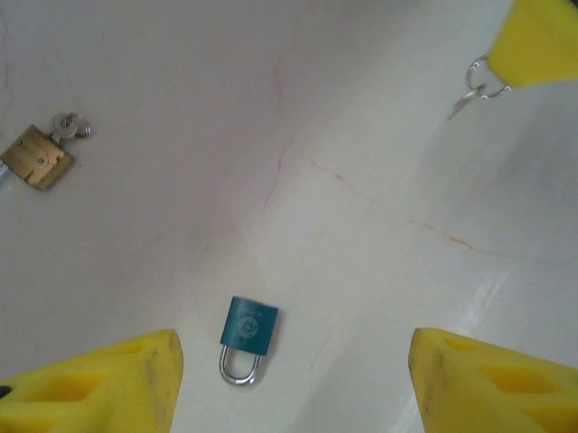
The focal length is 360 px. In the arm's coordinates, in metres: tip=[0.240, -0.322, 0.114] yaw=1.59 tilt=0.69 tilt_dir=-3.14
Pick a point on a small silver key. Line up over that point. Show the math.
Small silver key: at (474, 94)
Spot straight below the gripper: (293, 325)
Gap right in the image ≈ 0.112 m
Gap up in the image ≈ 0.133 m
Image right, in the arm's axes = (cos(yaw), sin(yaw)) = (cos(1.59), sin(1.59)) = (-0.019, 1.000)
Image up, in the arm's axes = (-sin(yaw), cos(yaw)) = (-1.000, -0.019)
Move = gap right × image right + gap up × image up = 0.112 × (-0.019, 1.000) + 0.133 × (-1.000, -0.019) = (-0.135, 0.109) m
Goal = tip + move = (0.240, -0.322) + (-0.135, 0.109) = (0.105, -0.213) m
Distance to move = √((-0.135)² + 0.109²) = 0.174 m
Lined up already (within 0.02 m)? 0.174 ≥ 0.02, so no
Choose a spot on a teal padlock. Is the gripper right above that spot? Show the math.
Teal padlock: at (249, 324)
Spot straight below the gripper: (293, 325)
Gap right in the image ≈ -0.022 m
Gap up in the image ≈ 0.001 m
Image right, in the arm's axes = (cos(yaw), sin(yaw)) = (cos(1.59), sin(1.59)) = (-0.019, 1.000)
Image up, in the arm's axes = (-sin(yaw), cos(yaw)) = (-1.000, -0.019)
Move = gap right × image right + gap up × image up = -0.022 × (-0.019, 1.000) + 0.001 × (-1.000, -0.019) = (-0.001, -0.022) m
Goal = tip + move = (0.240, -0.322) + (-0.001, -0.022) = (0.239, -0.344) m
Distance to move = √((-0.001)² + (-0.022)²) = 0.022 m
Lined up (within 0.02 m)? 0.022 ≥ 0.02, so no
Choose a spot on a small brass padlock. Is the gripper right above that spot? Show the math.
Small brass padlock: at (34, 157)
Spot straight below the gripper: (293, 325)
Gap right in the image ≈ -0.140 m
Gap up in the image ≈ 0.089 m
Image right, in the arm's axes = (cos(yaw), sin(yaw)) = (cos(1.59), sin(1.59)) = (-0.019, 1.000)
Image up, in the arm's axes = (-sin(yaw), cos(yaw)) = (-1.000, -0.019)
Move = gap right × image right + gap up × image up = -0.140 × (-0.019, 1.000) + 0.089 × (-1.000, -0.019) = (-0.086, -0.142) m
Goal = tip + move = (0.240, -0.322) + (-0.086, -0.142) = (0.154, -0.464) m
Distance to move = √((-0.086)² + (-0.142)²) = 0.166 m
Lined up (within 0.02 m)? 0.166 ≥ 0.02, so no
